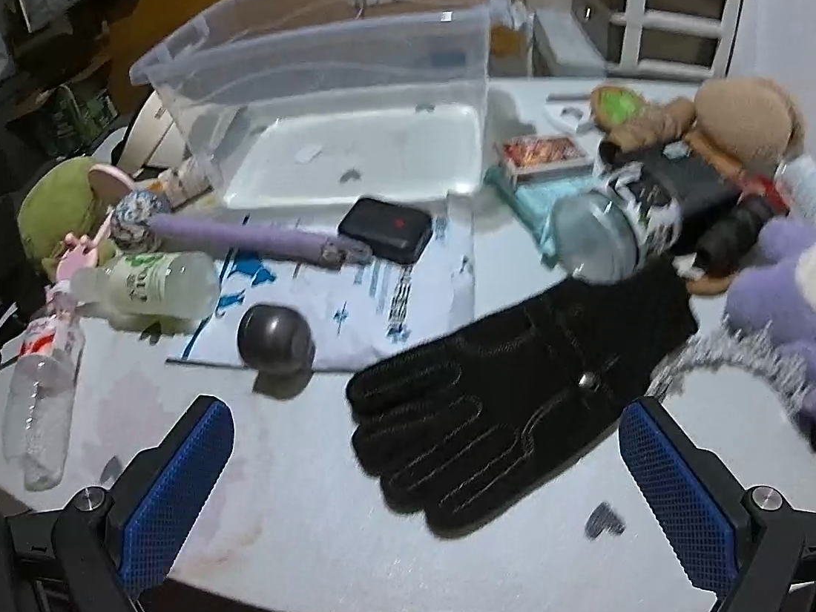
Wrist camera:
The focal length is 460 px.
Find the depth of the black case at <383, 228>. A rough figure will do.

42 cm

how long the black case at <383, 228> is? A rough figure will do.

9 cm

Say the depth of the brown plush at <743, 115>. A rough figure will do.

43 cm

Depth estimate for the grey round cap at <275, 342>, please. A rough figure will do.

32 cm

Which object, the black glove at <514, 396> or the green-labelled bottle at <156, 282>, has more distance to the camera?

The green-labelled bottle

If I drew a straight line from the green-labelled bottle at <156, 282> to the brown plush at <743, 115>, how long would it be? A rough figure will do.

66 cm

